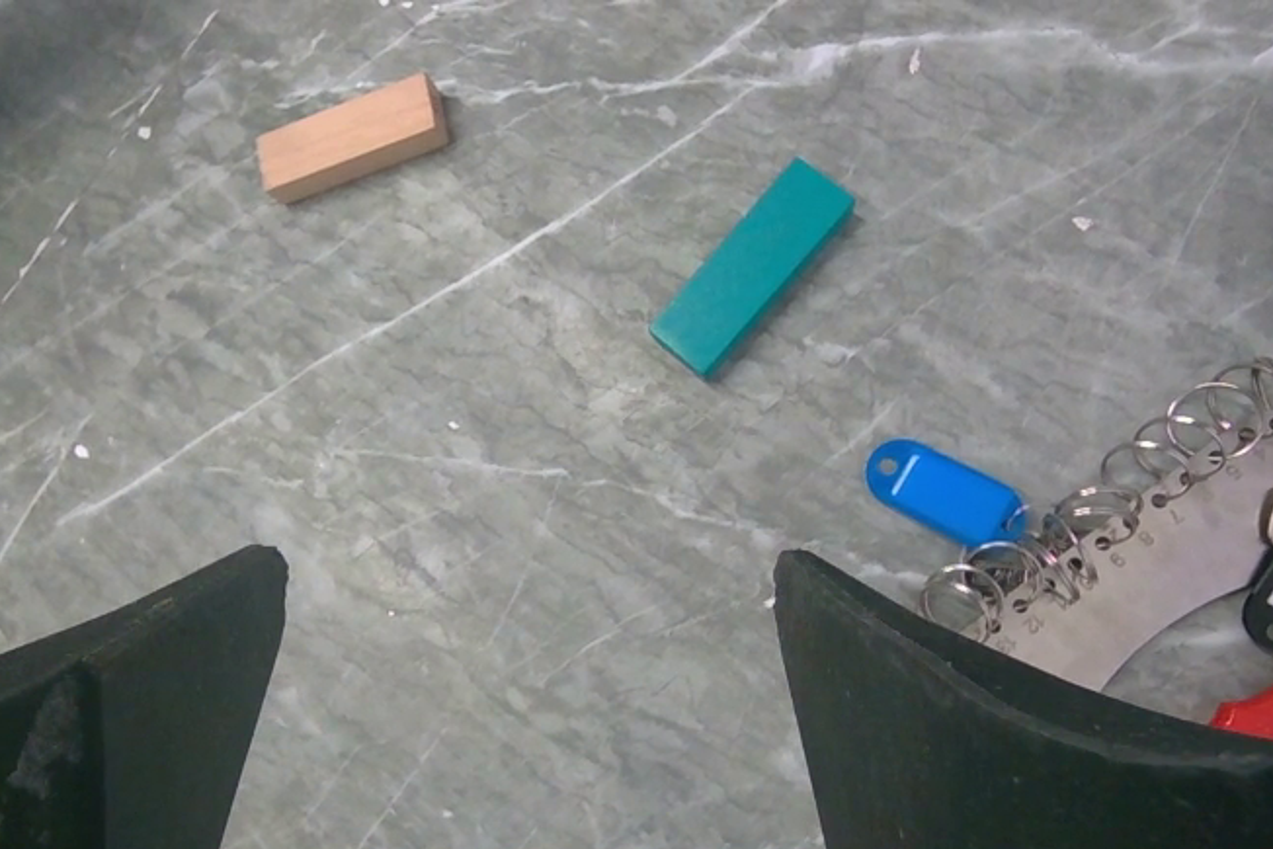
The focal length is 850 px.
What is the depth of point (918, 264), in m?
0.278
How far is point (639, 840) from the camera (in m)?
0.283
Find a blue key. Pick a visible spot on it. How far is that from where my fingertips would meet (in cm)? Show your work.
Where the fingertips would meet: at (523, 571), depth ~ 14.9 cm
Blue key: at (934, 488), depth ~ 26.4 cm
Ahead = object depth - fingertip depth = 26.4 - 14.9 = 11.5 cm
Right of the fingertips ~ 12.4 cm
Down from the fingertips ~ -1.1 cm
Total distance = sqrt(ahead**2 + right**2 + down**2) = sqrt(11.5**2 + 12.4**2 + (-1.1)**2) = 16.9 cm
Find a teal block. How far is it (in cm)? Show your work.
Location: (797, 215)
Opposite edges: (677, 356), (828, 179)
Span in pixels = sqrt((828 - 677)**2 + (356 - 179)**2) = 233 px
True span ~ 7.6 cm
Distance = focal length * true span / span in pixels = 850 * 7.6 / 233 = 27.7 cm
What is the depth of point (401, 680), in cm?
31.1
